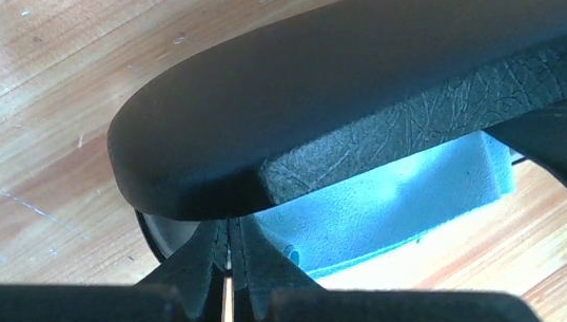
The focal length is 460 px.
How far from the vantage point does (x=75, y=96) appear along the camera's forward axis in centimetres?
12.2

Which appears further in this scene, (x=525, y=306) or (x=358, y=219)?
(x=358, y=219)

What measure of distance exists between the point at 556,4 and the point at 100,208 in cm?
12.8

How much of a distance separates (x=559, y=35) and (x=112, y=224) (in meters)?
0.127

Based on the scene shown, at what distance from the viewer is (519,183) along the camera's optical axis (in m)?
0.226

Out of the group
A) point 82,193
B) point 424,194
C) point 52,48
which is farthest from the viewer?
point 424,194

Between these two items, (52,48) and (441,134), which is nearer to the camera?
(441,134)

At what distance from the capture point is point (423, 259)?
220mm

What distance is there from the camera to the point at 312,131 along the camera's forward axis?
0.077 meters

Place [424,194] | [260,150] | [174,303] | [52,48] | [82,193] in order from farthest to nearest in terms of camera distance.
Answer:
[424,194] > [82,193] > [52,48] > [260,150] > [174,303]

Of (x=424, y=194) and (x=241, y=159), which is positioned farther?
(x=424, y=194)

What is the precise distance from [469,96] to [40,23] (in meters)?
0.102

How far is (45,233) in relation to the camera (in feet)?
0.445

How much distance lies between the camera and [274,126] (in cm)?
7.9

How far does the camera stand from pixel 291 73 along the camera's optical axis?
0.286 ft

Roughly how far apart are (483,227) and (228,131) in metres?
0.185

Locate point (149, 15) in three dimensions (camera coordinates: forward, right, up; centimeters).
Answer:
(12.2, -3.7, 4.0)

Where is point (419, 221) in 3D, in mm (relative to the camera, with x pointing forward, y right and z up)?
(164, 47, -21)

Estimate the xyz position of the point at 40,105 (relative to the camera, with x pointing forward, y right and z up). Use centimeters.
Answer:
(11.9, -6.7, 1.6)

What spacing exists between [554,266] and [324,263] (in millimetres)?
182

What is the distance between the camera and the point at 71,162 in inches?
5.10

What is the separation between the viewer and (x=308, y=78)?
0.279 ft

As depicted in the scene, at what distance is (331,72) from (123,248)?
102 millimetres
